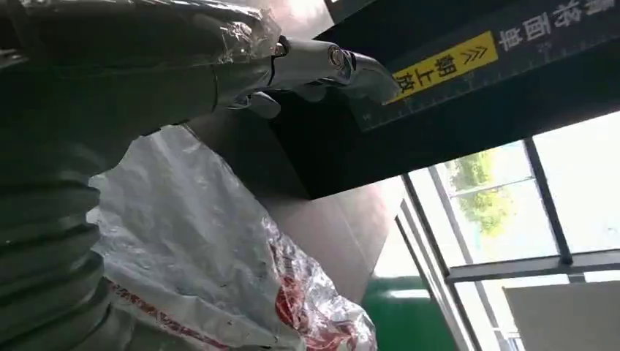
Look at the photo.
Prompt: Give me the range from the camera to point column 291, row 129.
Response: Estimated at 33.5 cm.

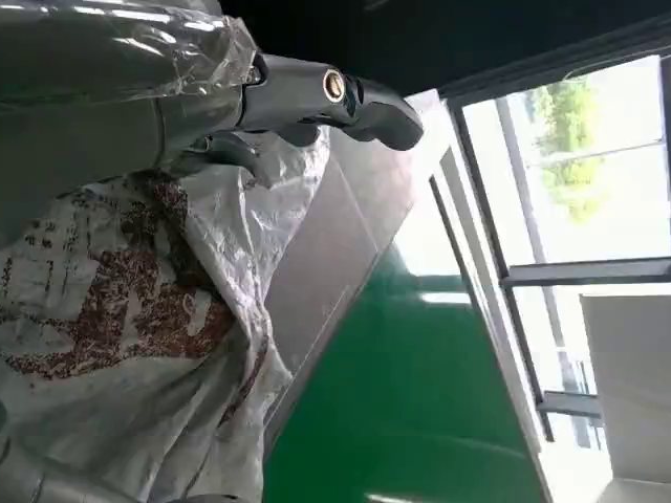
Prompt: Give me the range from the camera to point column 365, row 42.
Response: Estimated at 26.4 cm.

